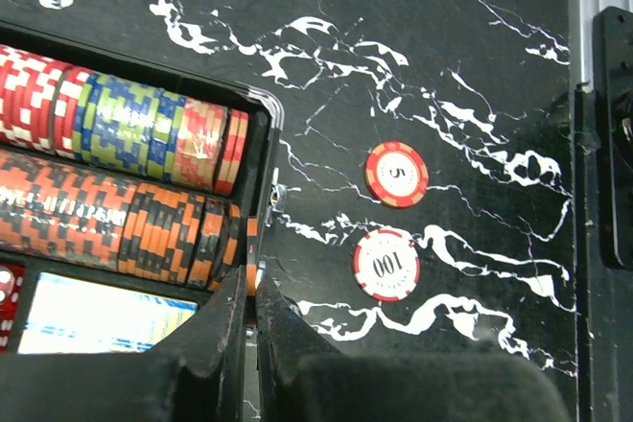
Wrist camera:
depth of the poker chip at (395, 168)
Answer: 24.2 centimeters.
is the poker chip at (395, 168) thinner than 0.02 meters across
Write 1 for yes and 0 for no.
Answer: 0
